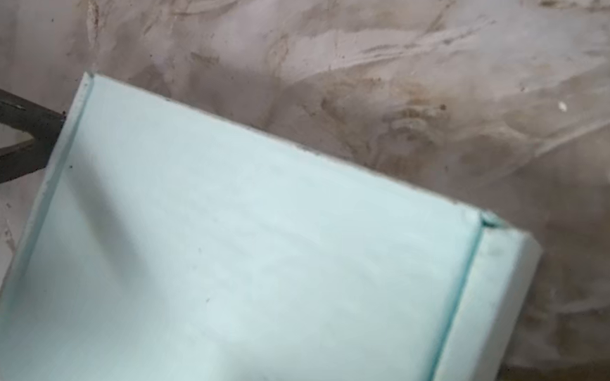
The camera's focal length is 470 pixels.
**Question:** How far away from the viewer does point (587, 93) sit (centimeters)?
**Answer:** 11.6 cm

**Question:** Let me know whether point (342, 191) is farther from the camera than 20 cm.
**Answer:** no

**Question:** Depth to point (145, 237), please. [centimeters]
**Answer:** 13.3 cm

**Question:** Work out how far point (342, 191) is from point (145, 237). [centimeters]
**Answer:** 6.3 cm

